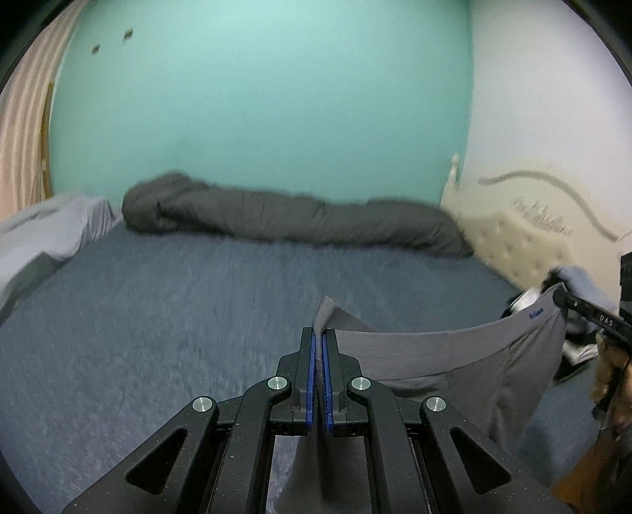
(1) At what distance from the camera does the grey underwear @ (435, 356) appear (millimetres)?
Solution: 184
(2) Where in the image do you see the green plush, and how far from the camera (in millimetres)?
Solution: can't see any green plush
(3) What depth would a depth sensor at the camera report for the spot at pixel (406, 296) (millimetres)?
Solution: 811
